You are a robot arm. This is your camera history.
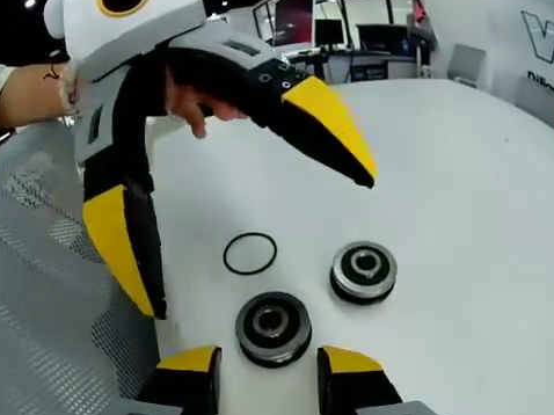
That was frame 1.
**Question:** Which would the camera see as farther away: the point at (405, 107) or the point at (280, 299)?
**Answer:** The point at (405, 107)

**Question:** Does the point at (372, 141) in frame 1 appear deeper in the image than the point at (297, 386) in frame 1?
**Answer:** Yes

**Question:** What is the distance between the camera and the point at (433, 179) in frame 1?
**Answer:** 0.229 m

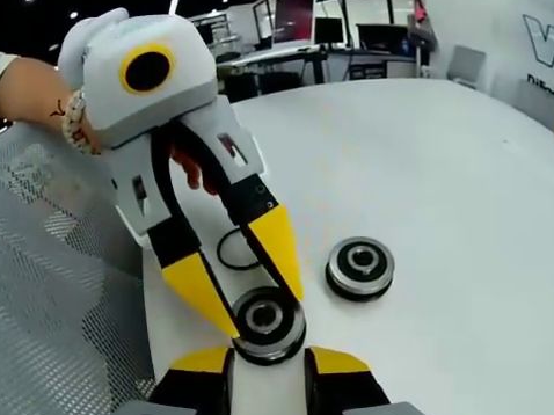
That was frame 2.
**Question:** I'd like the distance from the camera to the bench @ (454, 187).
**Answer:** 0.212 m

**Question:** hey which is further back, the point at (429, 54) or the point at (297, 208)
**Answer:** The point at (429, 54)

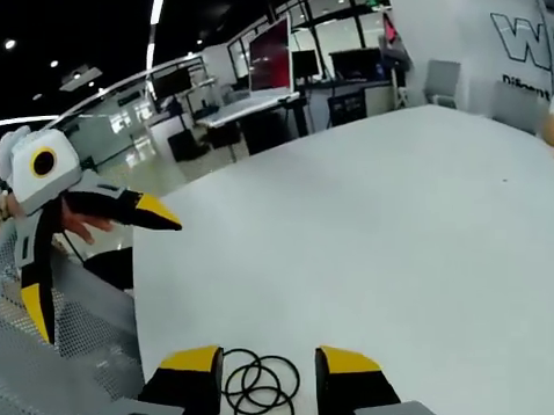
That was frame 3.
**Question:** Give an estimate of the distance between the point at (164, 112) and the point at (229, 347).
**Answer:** 4.071 m

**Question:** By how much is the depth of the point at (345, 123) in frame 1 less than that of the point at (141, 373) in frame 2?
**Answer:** 0.023 m

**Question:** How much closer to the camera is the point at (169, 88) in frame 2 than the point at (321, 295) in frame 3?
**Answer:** 0.105 m

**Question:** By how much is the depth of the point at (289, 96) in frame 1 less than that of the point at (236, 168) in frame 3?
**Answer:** 0.447 m

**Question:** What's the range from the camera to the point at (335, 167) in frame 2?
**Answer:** 0.261 m

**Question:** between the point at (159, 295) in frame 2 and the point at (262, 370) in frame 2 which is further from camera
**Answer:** The point at (159, 295) in frame 2

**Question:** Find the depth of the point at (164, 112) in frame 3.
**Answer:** 3.457 m

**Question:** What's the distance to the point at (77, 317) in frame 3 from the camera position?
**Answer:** 0.167 m

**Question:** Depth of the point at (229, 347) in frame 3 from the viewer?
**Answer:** 0.181 m

